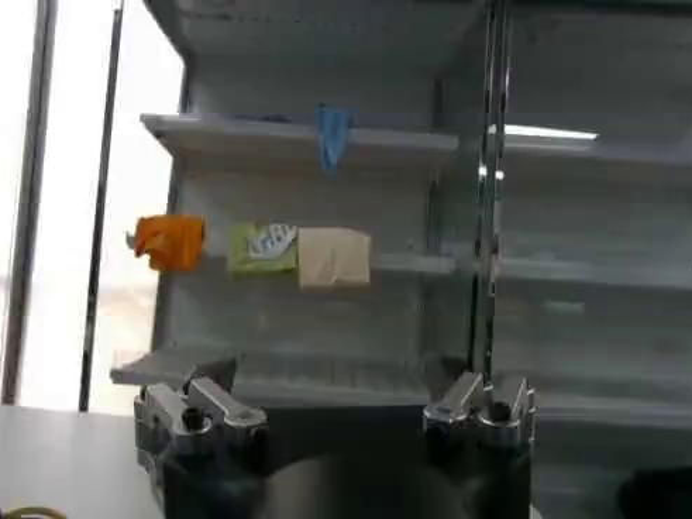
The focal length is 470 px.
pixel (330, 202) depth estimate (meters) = 1.64
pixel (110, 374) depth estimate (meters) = 1.20
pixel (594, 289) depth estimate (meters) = 1.61
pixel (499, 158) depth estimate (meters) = 1.14
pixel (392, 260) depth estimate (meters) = 1.25
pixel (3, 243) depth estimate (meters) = 1.85
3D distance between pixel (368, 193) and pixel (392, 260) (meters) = 0.46
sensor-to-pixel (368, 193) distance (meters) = 1.64
